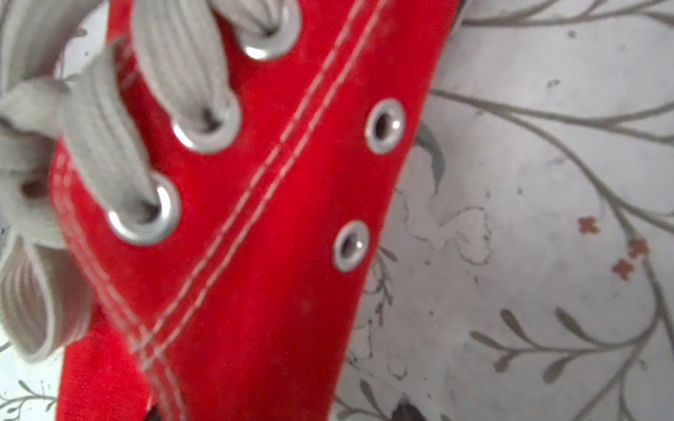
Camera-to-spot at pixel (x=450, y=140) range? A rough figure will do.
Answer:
11 centimeters
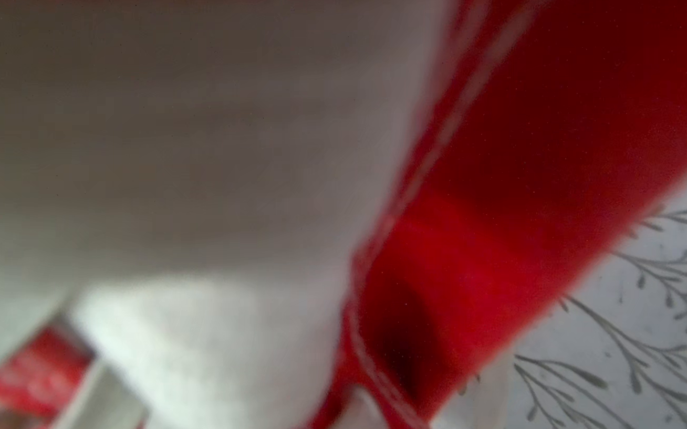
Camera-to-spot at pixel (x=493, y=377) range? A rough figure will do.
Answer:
14 centimeters
